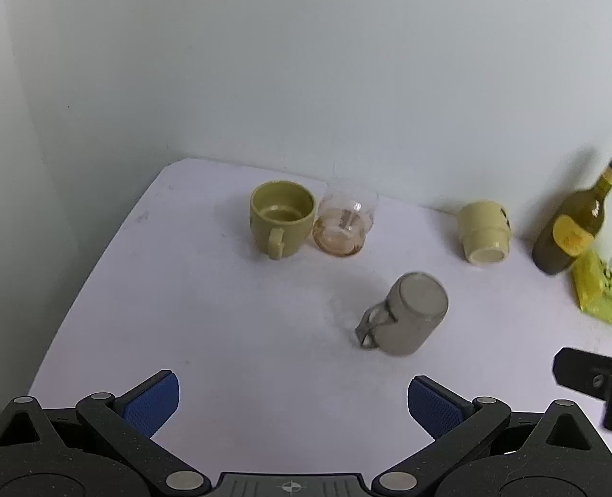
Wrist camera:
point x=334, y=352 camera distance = 39.1 centimeters
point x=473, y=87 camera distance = 42.5 centimeters
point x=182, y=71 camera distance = 46.5 centimeters
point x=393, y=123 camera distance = 48.8 centimeters
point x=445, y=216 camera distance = 57.3 centimeters
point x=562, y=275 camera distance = 48.0 centimeters
